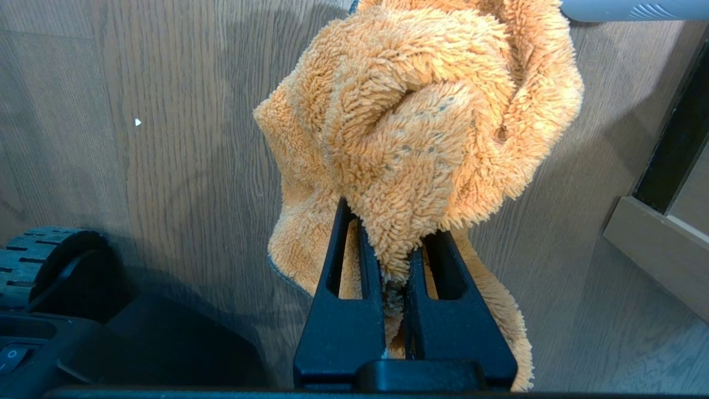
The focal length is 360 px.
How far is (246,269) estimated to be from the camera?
1.584 ft

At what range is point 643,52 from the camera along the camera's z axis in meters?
0.340

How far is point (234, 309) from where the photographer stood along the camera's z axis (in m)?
0.514

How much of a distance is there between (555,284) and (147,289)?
1.829 ft

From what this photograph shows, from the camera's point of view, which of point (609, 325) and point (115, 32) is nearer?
point (115, 32)

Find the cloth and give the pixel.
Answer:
(422, 111)

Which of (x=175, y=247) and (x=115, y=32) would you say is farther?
(x=175, y=247)

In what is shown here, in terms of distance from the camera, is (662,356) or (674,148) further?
(662,356)

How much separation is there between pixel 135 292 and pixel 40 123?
9.68 inches

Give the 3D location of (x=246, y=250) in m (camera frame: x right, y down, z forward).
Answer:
(-0.144, 0.063, 0.469)

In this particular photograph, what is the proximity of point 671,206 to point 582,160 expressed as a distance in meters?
0.093

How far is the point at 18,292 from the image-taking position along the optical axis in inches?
13.69

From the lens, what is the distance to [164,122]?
0.399 metres

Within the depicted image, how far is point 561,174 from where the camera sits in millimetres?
394

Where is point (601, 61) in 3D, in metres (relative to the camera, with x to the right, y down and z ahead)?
(0.237, -0.137, 0.343)

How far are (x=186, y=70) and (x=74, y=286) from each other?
0.277 m

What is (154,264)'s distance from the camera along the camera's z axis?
486 mm

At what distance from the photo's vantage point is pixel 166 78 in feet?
1.242
